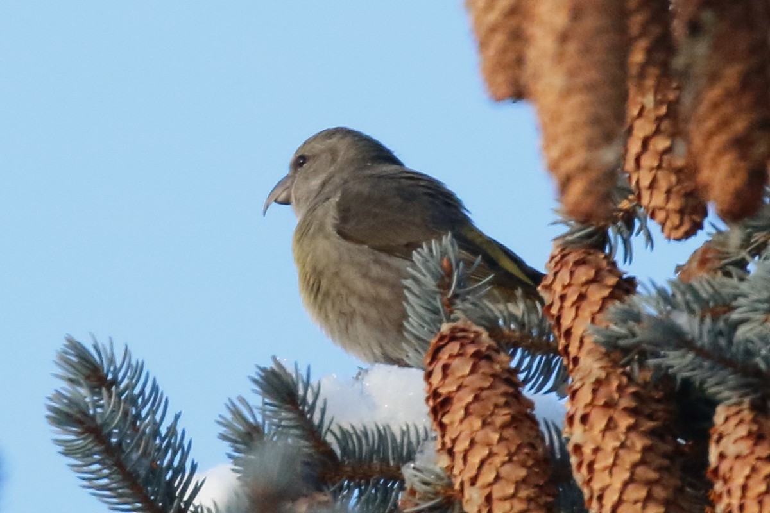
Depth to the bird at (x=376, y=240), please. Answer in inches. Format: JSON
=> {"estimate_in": 24.9}
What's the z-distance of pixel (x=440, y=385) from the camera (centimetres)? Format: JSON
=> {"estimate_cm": 36.6}
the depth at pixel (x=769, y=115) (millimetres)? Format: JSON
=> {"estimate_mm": 280}
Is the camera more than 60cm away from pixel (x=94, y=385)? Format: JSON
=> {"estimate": false}
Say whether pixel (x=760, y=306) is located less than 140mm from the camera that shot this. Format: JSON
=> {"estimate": false}
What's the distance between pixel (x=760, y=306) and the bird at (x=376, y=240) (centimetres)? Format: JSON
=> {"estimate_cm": 30.5}
